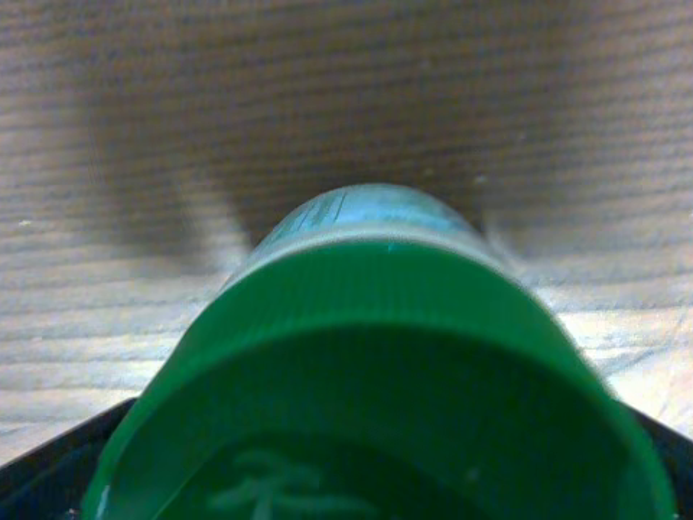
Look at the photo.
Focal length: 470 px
Need to know the nearer one: the surface at (13, 361) or the surface at (624, 179).
Answer:
the surface at (624, 179)
Based on this photo, what's the distance between the surface at (283, 389) and the surface at (624, 179)?
Answer:
~0.104 m
What depth does the camera see the surface at (283, 389) at?
Answer:
~0.061 m
Report the depth value at the surface at (147, 302).
Answer:
~0.133 m
In this picture, how far from the camera is the surface at (57, 390)?
Answer:
~0.142 m
what is distance between the surface at (485, 123) and the surface at (620, 159)
Answer:
~0.036 m
The surface at (57, 390) from the surface at (147, 302), distance?
Answer:
~0.042 m
For this image, determine the depth of the surface at (485, 123).
Answer:
~0.115 m
